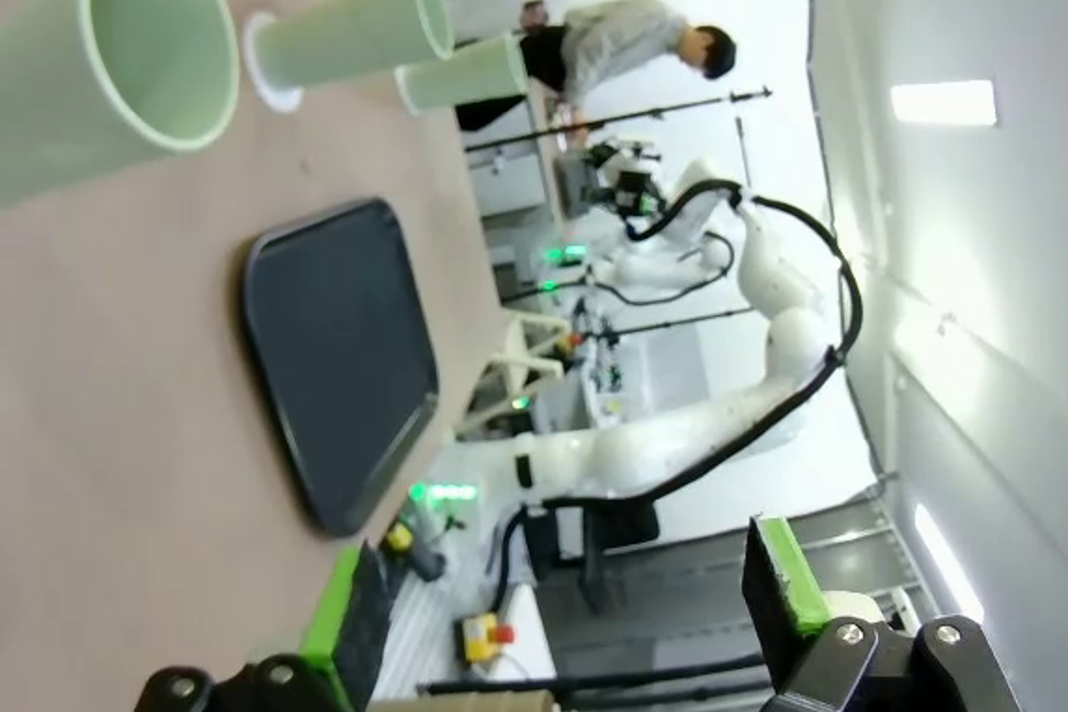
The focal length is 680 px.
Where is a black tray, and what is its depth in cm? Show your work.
Location: (330, 301)
Edge pixels: (307, 220), (381, 497)
Apparent size = sqrt((381 - 307)^2 + (497 - 220)^2) = 287 px
True size: about 26.7 cm
Depth = focal length * true size / apparent size = 680 * 26.7 / 287 = 63.3 cm
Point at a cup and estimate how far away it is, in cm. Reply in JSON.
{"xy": [82, 105], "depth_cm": 17.4}
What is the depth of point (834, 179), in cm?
396.3
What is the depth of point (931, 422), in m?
3.457
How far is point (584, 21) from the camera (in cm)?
246.2
